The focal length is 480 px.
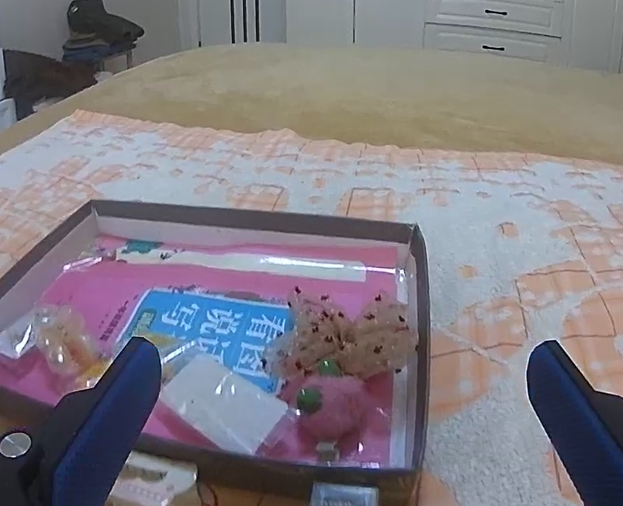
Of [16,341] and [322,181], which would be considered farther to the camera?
[322,181]

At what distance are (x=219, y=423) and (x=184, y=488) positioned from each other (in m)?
0.045

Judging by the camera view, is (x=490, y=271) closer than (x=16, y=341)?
No

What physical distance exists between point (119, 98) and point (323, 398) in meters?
0.887

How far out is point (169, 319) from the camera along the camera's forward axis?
0.327 m

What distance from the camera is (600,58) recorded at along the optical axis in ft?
7.096

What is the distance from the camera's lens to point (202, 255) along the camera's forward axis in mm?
401

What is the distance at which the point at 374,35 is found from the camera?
246.0 centimetres

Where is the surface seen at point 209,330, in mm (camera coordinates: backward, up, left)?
(-319, -53, 70)

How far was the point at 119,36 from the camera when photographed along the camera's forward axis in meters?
2.102

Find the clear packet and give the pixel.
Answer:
(224, 411)

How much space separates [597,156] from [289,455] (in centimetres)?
64.7

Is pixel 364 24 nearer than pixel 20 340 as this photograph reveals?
No

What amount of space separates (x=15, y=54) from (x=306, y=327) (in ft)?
6.049

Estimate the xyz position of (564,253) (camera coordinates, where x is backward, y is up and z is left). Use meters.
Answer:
(-0.385, -0.003, -0.226)

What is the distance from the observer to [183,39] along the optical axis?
126.83 inches

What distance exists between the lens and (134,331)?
31.7 cm

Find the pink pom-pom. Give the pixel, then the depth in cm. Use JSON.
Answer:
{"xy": [332, 403], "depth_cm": 23.3}

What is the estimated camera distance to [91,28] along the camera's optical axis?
6.762ft
